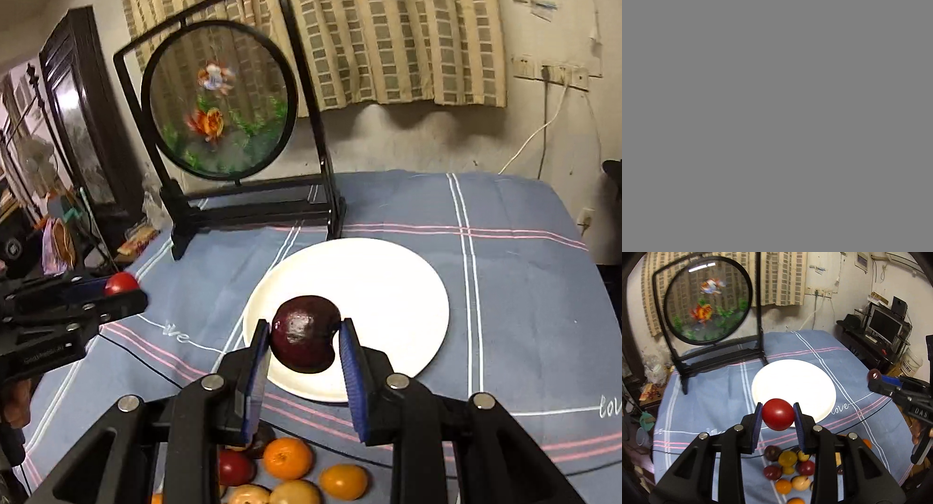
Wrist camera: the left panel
[request] What is the distance between the camera and the dark plum @ (305, 334) in millimetres? Format: JSON
[reply] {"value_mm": 108}
[request] what is distance of the blue tablecloth @ (522, 277) to the camera
(Unit: millimetres) Format: JSON
[reply] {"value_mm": 322}
[request] Give me the depth of the surface at (528, 227). (Unit: millimetres) Format: JSON
[reply] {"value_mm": 385}
[request] From the camera, how far is the surface at (91, 118) in millimetres? Format: JSON
[reply] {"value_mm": 1084}
[request] Which is nearer to the camera, would you say: the surface at (415, 193) or the surface at (286, 320)? Format: JSON
[reply] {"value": "surface at (286, 320)"}
